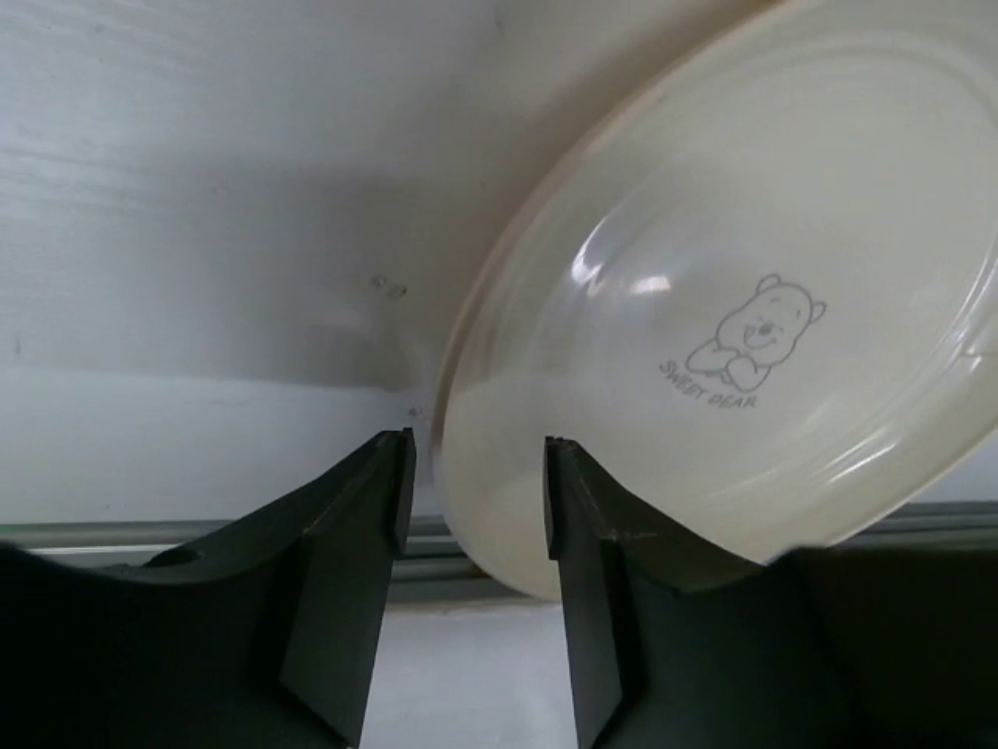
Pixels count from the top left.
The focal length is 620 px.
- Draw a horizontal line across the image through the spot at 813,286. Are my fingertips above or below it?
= below
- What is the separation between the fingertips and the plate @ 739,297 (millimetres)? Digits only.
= 85
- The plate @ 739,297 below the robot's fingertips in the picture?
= no
